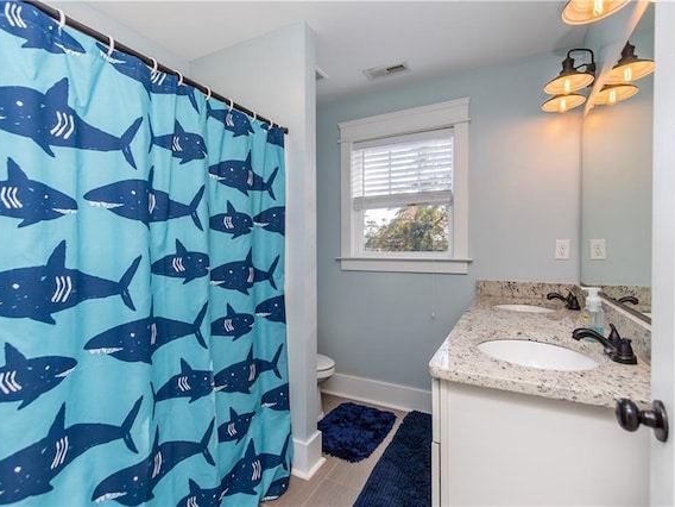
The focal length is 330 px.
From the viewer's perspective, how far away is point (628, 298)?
1252 millimetres

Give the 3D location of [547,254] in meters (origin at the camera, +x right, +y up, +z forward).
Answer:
(1.30, 0.00, 2.10)

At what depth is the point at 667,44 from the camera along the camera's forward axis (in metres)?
0.61

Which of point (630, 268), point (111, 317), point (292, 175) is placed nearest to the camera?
point (111, 317)

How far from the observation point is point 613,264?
4.72ft

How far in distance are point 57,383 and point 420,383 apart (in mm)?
2132

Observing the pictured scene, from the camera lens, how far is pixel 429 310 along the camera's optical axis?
239cm

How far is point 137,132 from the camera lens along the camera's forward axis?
1031 millimetres

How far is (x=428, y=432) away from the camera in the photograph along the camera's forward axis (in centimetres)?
208

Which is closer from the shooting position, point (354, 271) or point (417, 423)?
point (417, 423)

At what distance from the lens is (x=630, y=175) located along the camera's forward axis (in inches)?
49.6

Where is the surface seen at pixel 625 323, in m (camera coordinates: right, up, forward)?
(1.00, -0.24, 1.18)

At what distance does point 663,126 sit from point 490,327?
95 cm

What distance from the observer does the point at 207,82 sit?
2065 millimetres

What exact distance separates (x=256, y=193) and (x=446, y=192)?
1420mm

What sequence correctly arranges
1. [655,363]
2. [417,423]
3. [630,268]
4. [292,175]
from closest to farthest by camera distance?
1. [655,363]
2. [630,268]
3. [292,175]
4. [417,423]

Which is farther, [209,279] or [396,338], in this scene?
[396,338]

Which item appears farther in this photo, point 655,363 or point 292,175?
point 292,175

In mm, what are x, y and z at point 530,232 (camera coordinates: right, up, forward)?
(1223, 133, 2138)

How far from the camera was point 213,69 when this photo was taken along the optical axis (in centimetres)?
204

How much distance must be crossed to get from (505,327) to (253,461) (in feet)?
4.15

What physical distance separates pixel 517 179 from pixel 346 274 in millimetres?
1365

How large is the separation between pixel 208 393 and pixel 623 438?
4.13 ft
